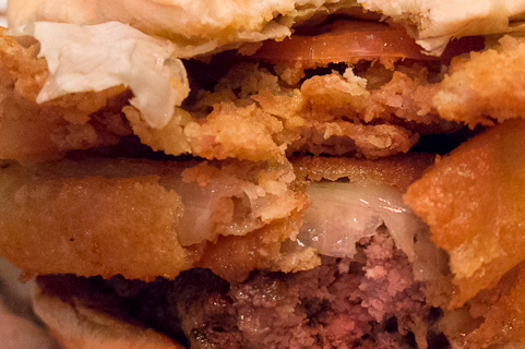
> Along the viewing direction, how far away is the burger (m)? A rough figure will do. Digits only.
0.15
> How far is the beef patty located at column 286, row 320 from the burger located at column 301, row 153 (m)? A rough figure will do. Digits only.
0.03
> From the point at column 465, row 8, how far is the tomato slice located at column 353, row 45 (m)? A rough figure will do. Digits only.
0.02
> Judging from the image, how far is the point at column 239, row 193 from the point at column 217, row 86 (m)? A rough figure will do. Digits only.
0.02
